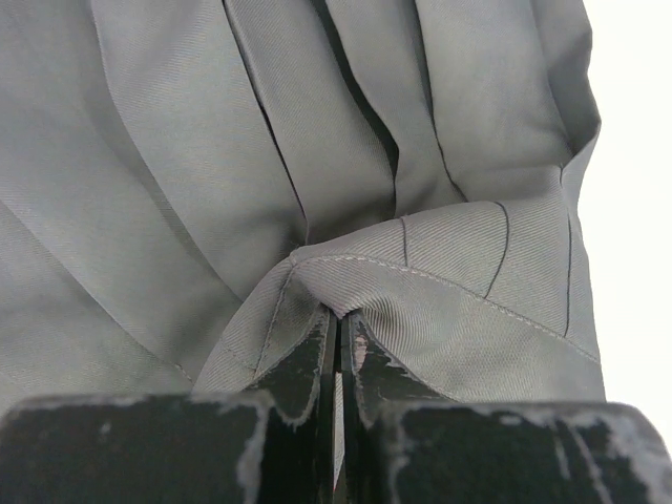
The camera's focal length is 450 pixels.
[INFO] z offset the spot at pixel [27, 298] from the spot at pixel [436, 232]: 1.5 inches
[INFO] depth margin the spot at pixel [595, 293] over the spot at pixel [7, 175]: 2.5 inches
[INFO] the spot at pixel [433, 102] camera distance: 8.1 inches
